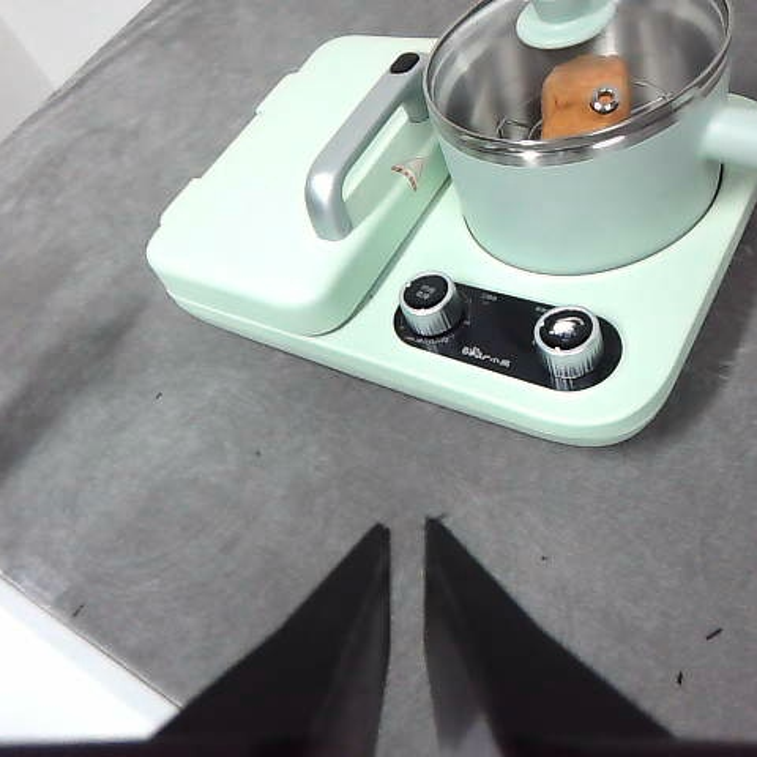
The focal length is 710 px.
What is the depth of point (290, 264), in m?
0.429
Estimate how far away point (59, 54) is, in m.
1.396
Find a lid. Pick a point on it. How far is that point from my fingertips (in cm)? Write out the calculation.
Where the fingertips would meet: pixel (409, 546), depth ≈ 12.3 cm
Lid: pixel (488, 74), depth ≈ 39.0 cm
Forward = object depth - fingertip depth = 39.0 - 12.3 = 26.7 cm
Right of the fingertips ≈ 4.5 cm
Down from the fingertips ≈ -19.4 cm
Distance = √(forward² + right² + down²) = √(26.7² + 4.5² + (-19.4)²) = 33.3 cm
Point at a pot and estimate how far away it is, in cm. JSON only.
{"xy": [589, 204], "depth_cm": 35.6}
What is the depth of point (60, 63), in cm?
141.7
